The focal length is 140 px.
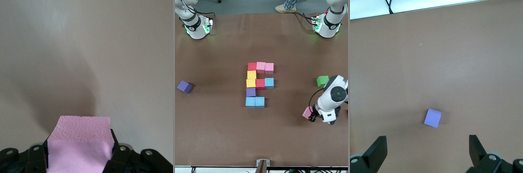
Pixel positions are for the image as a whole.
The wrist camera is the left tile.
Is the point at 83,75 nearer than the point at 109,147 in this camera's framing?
No

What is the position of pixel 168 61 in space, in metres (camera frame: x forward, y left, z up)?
(0.203, -0.123, 0.038)

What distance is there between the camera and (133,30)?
19.4 centimetres

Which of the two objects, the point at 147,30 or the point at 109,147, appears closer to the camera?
the point at 109,147

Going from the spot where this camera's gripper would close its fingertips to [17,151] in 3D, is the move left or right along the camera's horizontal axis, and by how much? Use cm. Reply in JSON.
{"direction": "left", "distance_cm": 5.1}

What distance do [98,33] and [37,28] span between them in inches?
3.25

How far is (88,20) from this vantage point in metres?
0.19

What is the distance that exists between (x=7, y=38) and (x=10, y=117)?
108 mm

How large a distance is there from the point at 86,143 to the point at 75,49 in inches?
4.91

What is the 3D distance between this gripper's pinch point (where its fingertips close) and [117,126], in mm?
72

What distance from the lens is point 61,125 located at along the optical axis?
145 mm

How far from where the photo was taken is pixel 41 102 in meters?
0.20

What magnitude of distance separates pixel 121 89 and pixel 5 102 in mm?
166

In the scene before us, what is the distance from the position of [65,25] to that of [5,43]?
8.2 cm

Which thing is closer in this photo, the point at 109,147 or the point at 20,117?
the point at 109,147

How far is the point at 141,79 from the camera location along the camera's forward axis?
0.670ft

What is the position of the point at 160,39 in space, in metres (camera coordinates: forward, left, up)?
(0.197, -0.107, 0.069)

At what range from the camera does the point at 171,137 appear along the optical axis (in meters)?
0.22

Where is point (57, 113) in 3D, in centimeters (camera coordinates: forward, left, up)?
(20.4, 4.1, -3.9)

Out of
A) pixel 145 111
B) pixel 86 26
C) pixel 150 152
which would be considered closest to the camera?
pixel 150 152

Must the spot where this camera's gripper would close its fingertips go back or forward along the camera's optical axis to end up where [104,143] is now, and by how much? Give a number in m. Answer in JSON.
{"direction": "back", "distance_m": 0.043}

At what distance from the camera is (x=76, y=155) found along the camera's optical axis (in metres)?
0.12

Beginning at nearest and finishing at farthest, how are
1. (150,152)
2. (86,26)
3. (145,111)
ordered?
(150,152) < (86,26) < (145,111)

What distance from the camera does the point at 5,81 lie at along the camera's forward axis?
194 mm

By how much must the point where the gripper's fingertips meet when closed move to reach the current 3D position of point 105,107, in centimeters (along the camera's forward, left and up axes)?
(4.3, -3.2, 3.3)

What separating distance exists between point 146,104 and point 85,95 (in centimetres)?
9.5

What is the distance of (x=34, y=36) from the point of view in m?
0.19
